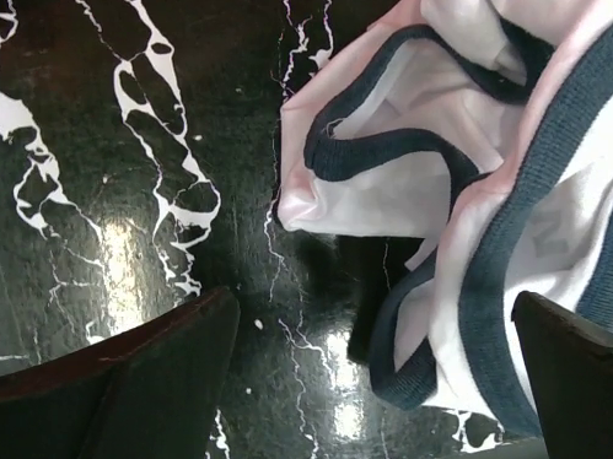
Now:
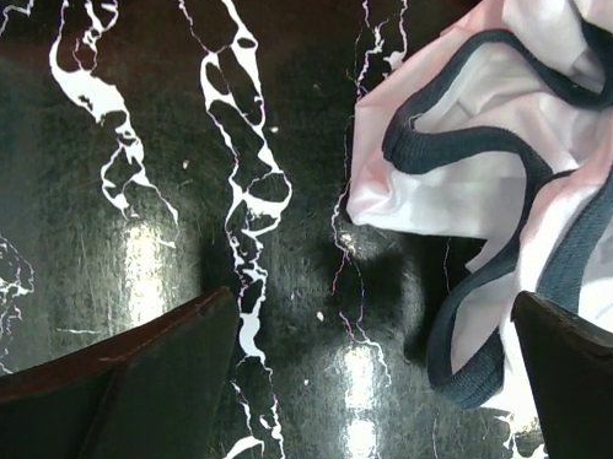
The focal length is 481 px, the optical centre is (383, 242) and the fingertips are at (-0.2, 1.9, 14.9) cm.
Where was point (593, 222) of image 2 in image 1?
[506, 229]
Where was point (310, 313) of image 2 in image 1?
[248, 322]
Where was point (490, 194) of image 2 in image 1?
[425, 192]
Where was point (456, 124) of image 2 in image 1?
[380, 126]
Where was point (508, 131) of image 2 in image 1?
[431, 131]
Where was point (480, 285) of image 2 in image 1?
[418, 284]
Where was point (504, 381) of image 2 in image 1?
[437, 381]
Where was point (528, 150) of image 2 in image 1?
[452, 150]
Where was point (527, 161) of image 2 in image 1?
[451, 162]
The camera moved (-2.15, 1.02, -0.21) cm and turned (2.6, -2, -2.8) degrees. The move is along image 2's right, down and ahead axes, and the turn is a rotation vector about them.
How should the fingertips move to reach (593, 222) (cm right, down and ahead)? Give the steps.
Match in image 1: (506, 229)
Lens distortion: small
Corrected for the turn = (506, 229) rotated by (-2.6, 2, 2.8) degrees = (524, 257)
Parallax in x = 524 − 593 = -69 px
Pixels from centre = 524 − 383 = 141 px
Depth = (focal length × move right − pixels from centre × move ahead) ÷ parallax = (481 × (-2.15) − 141 × (-0.21)) ÷ (-69) = (-1034.15 − (-29.61)) ÷ (-69) = -1004.54 ÷ (-69) = 14.6 cm
Right of the camera = (x − centre x) × depth ÷ focal length = (593 − 383) × 14.6 ÷ 481 = 6.4 cm
Down from the camera = (y − centre y) × depth ÷ focal length = (222 − 242) × 14.6 ÷ 481 = -0.6 cm
Offset = (right, down, depth) − fingertips = (6.4, -0.6, 14.6) − (-0.2, 1.9, 14.9) = (6.6, -2.5, -0.3) cm
Between the fingers? no
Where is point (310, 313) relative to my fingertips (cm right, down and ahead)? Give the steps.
Match in image 1: (248, 322)
Lens distortion: small
Corrected for the turn = (248, 322) rotated by (-2.6, 2, 2.8) degrees = (261, 337)
Parallax in x = 261 − 310 = -49 px
Pixels from centre = 261 − 383 = -122 px
Depth = (focal length × move right − pixels from centre × move ahead) ÷ parallax = (481 × (-2.15) − (-122) × (-0.21)) ÷ (-49) = (-1034.15 − 25.62) ÷ (-49) = -1059.77 ÷ (-49) = 21.6 cm
Right of the camera = (x − centre x) × depth ÷ focal length = (310 − 383) × 21.6 ÷ 481 = -3.3 cm
Down from the camera = (y − centre y) × depth ÷ focal length = (313 − 242) × 21.6 ÷ 481 = 3.2 cm
Offset = (right, down, depth) − fingertips = (-3.3, 3.2, 21.6) − (-0.2, 1.9, 14.9) = (-3.1, 1.3, 6.7) cm
Between the fingers? no
